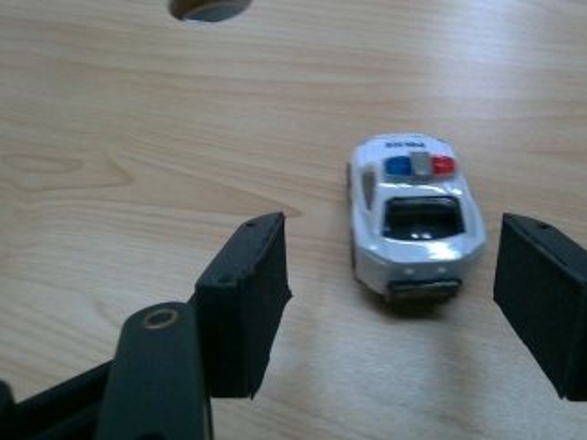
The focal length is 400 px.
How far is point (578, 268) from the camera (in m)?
0.073
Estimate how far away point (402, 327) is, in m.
0.128
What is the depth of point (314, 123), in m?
0.177
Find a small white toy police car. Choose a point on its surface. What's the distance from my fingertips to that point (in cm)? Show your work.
Where the fingertips would meet: at (388, 250), depth ≈ 11.2 cm
Small white toy police car: at (415, 219), depth ≈ 11.6 cm
Ahead = object depth - fingertip depth = 11.6 - 11.2 = 0.4 cm
Right of the fingertips ≈ 0.8 cm
Down from the fingertips ≈ -0.9 cm
Distance = sqrt(ahead^2 + right^2 + down^2) = sqrt(0.4^2 + 0.8^2 + (-0.9)^2) = 1.3 cm
